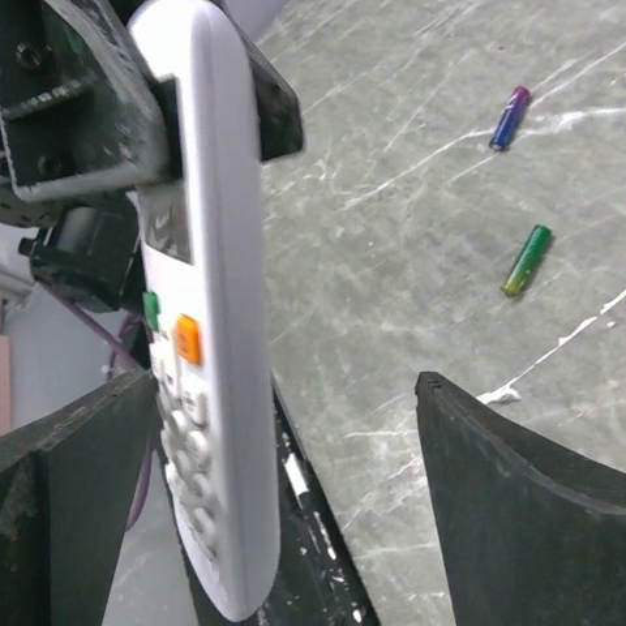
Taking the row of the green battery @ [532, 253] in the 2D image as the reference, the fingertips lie below it.
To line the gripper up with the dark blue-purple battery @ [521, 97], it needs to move 14.7 cm to the right.
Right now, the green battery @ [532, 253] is 22.7 cm from the gripper tips.
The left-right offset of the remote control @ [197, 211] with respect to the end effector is 1.4 cm to the left.
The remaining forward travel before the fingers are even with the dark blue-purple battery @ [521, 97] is 26.2 cm.
